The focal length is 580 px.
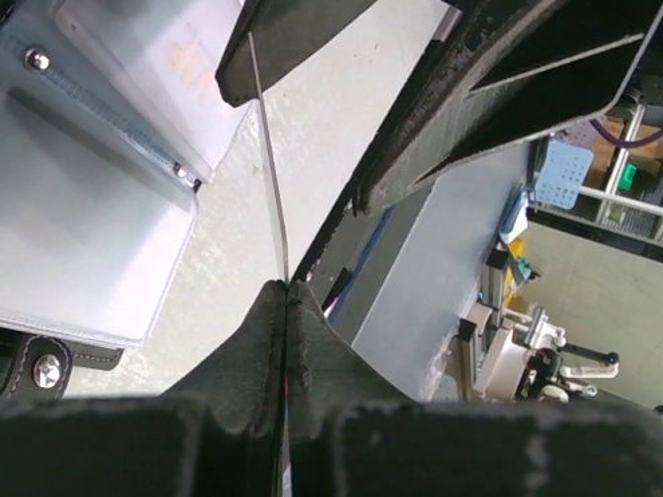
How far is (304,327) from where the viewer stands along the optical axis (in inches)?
4.20

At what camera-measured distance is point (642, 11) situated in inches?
5.44

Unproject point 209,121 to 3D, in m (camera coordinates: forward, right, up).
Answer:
(0.202, -0.044, 0.046)

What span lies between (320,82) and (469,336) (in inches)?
24.70

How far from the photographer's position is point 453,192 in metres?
0.58

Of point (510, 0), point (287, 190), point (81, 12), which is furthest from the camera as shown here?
point (287, 190)

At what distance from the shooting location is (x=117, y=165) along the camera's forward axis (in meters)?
0.17

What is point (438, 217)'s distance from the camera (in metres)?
0.56

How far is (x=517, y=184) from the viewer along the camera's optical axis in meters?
0.90

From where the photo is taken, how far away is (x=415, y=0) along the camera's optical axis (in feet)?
1.15

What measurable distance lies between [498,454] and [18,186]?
144mm

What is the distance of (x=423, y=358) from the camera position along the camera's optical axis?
0.72 metres

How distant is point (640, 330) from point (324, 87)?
4.66m

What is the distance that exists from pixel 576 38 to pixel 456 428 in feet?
0.44

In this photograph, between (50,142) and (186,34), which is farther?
(186,34)

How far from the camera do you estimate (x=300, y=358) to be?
92mm

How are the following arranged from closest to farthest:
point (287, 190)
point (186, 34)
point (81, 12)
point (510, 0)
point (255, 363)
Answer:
point (255, 363) < point (510, 0) < point (81, 12) < point (186, 34) < point (287, 190)

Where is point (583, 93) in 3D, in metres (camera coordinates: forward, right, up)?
(0.158, 0.068, 0.042)

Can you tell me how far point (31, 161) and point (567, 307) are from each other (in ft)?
15.60

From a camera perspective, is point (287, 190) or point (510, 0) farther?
point (287, 190)

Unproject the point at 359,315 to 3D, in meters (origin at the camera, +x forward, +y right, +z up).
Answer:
(0.438, 0.020, -0.050)

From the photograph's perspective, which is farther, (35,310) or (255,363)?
(35,310)

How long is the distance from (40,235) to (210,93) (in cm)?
7.9
